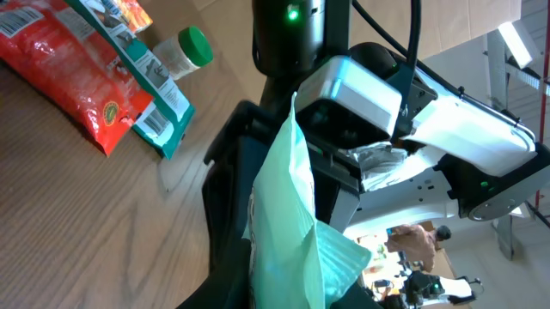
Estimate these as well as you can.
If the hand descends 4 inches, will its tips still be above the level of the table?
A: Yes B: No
A
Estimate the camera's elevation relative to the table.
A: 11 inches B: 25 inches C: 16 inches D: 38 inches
A
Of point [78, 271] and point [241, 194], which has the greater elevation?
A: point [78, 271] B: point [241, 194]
B
